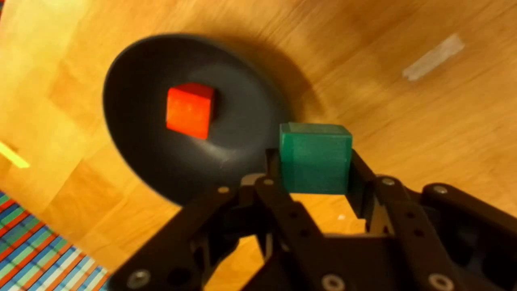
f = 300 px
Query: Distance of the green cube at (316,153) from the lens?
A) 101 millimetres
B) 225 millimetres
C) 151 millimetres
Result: C
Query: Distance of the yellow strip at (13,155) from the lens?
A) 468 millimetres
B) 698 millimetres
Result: A
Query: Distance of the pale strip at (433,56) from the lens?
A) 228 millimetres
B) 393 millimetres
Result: A
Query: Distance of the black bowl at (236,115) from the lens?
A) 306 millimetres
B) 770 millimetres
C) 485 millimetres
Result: A
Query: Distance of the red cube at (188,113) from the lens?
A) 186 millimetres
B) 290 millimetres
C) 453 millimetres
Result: B
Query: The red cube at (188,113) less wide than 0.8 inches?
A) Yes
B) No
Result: B
